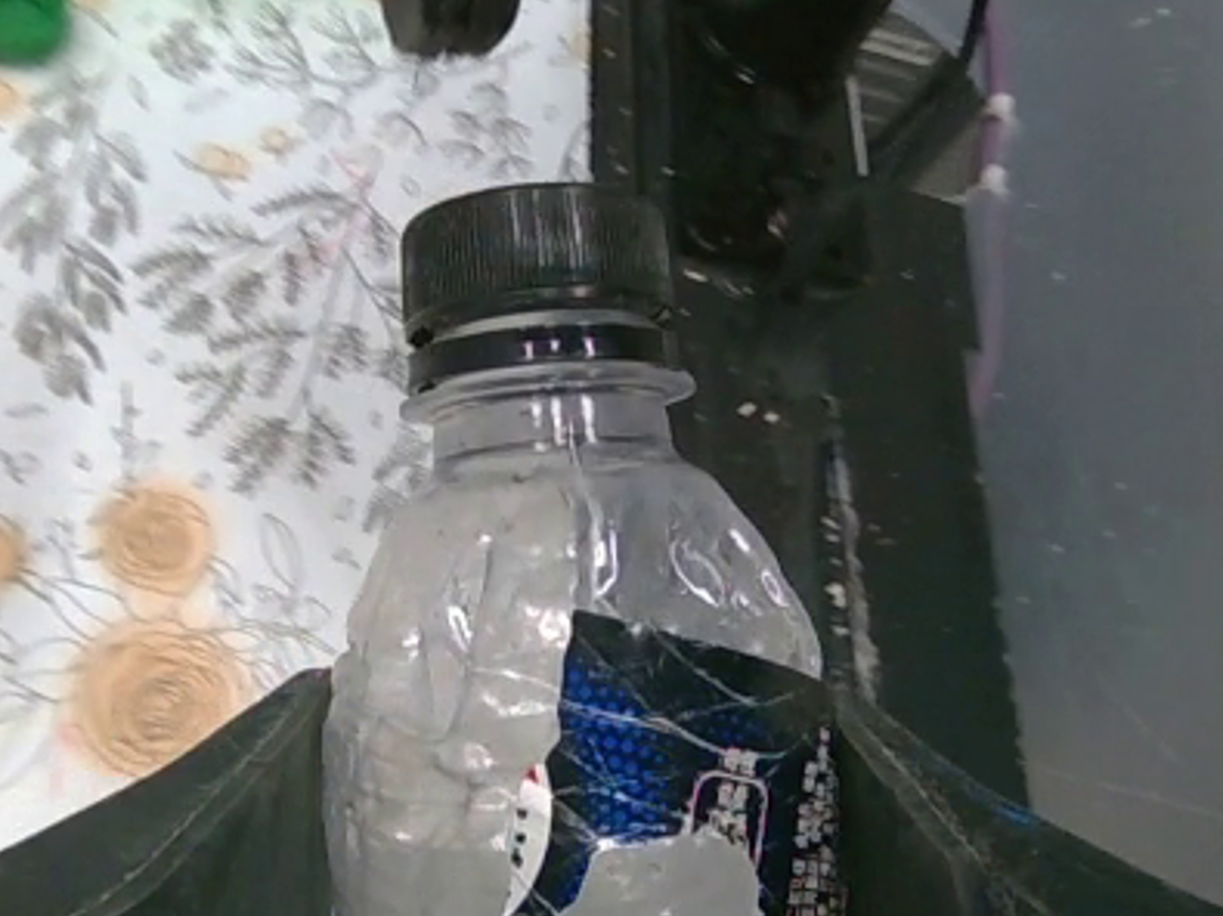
If the goal is to get the small green cap near (10,4) nearer the photo's vertical midline, should I tap its right or left side?
Answer: Left.
From the camera's view, which side of the black cap near (540,273) faces away from the small green cap near (10,4), right or left, so a sideways reach there won't hit the small green cap near (10,4)?
Answer: Right.
Were the two exactly the same model, which would appear tinier in this gripper's view, the bottle near (580,818) or the small green cap near (10,4)?
Answer: The small green cap.
